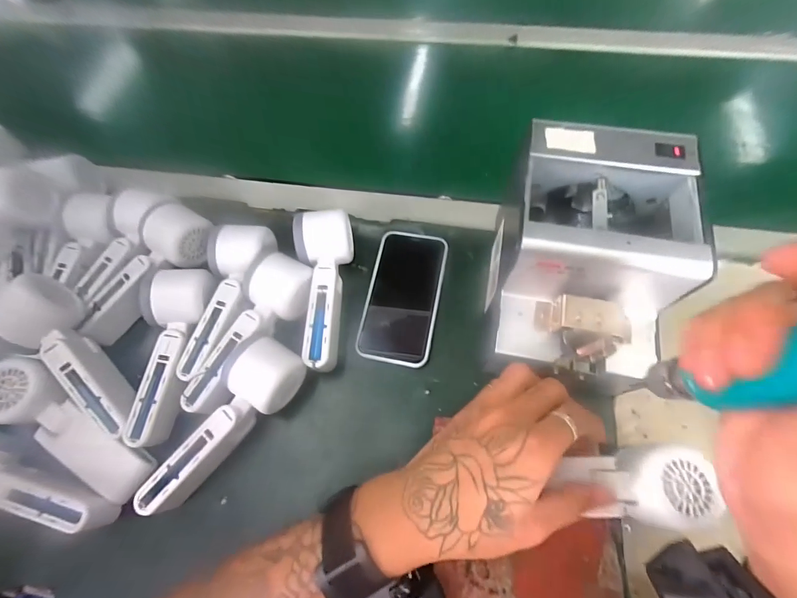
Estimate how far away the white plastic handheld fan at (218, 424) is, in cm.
32.9
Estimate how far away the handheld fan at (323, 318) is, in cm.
37.4
